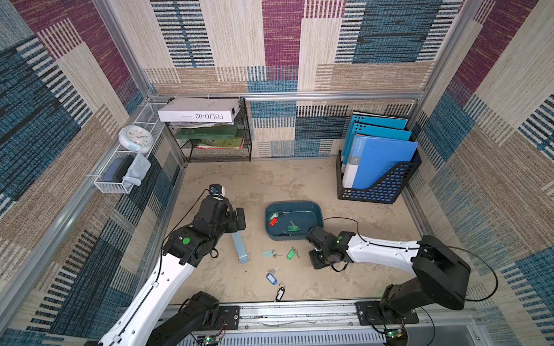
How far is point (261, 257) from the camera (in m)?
0.889
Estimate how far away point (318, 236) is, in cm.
68.9
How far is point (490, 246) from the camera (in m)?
0.693
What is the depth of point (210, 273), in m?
0.851
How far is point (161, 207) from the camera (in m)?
1.053
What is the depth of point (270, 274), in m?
0.841
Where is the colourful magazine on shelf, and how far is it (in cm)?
(223, 143), 102.2 cm
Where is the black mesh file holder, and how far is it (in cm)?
(385, 190), 97.4 cm
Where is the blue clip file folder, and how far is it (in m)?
(372, 158), 0.891 m
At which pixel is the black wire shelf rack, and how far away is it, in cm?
(199, 142), 102.0 cm
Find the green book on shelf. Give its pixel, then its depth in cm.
(226, 131), 104.6 cm
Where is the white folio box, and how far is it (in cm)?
(207, 109), 83.0 cm
